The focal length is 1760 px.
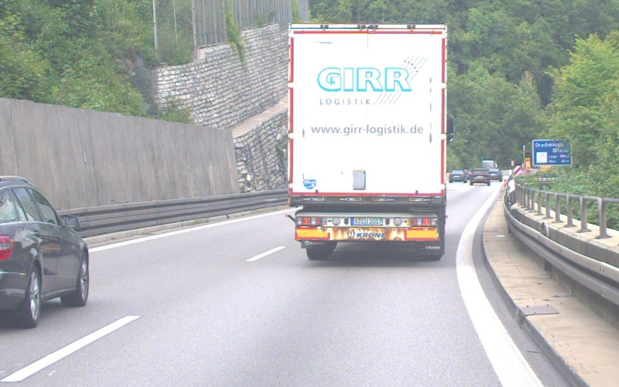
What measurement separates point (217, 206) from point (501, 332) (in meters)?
36.1

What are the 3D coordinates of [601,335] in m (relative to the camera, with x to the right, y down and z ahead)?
(2.55, 1.23, 15.27)

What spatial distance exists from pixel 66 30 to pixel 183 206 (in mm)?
7156

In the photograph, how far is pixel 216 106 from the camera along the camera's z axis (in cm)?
6607

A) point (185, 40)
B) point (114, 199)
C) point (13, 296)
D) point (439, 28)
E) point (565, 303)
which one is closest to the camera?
point (13, 296)

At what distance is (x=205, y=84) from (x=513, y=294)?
43.7 metres

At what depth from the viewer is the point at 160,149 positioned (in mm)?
48601

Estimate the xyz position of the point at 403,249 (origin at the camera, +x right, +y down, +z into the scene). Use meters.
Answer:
(1.57, 0.92, 29.21)

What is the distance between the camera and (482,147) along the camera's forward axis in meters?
27.3

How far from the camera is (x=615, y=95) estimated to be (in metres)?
74.9

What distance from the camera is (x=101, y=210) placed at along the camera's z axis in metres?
38.7

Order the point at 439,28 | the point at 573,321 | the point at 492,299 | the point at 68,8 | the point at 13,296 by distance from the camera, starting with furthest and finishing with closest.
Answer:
the point at 68,8
the point at 439,28
the point at 492,299
the point at 573,321
the point at 13,296

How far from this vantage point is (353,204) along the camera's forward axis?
90.1 ft

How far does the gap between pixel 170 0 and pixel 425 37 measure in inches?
1494

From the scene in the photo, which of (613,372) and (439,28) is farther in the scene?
(439,28)

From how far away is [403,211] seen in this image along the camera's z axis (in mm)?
31035

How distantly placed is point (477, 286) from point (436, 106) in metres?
4.14

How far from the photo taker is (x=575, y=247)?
21038mm

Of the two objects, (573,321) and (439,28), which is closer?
(573,321)

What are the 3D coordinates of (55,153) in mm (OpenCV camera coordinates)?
(-5363, -846, 37245)

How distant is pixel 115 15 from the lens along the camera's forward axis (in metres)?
58.4

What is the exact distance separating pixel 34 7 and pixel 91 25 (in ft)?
17.9
